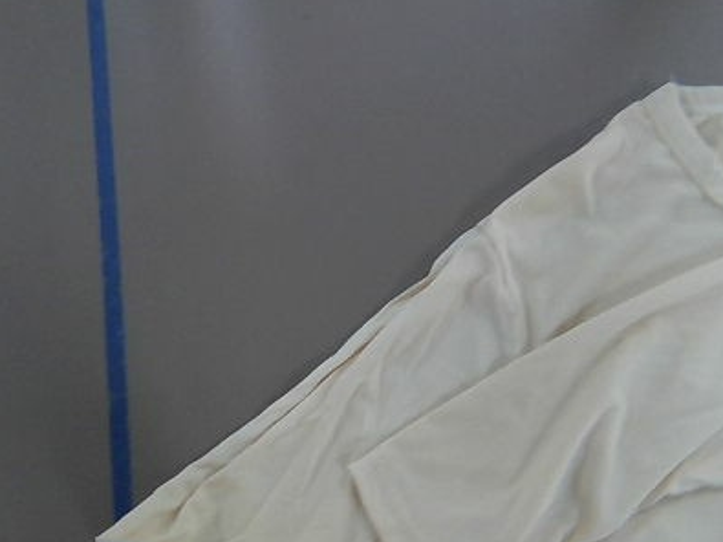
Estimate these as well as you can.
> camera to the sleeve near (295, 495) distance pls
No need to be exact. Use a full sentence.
Measured from the camera, the sleeve near (295, 495) is 0.42 m away.
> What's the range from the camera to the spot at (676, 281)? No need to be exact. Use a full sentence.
The distance between the lens and the spot at (676, 281) is 0.46 m.
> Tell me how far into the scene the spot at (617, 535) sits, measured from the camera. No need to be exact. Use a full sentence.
The z-distance from the camera to the spot at (617, 535) is 0.42 m.
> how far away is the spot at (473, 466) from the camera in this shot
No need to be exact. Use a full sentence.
The spot at (473, 466) lies at roughly 0.43 m from the camera.
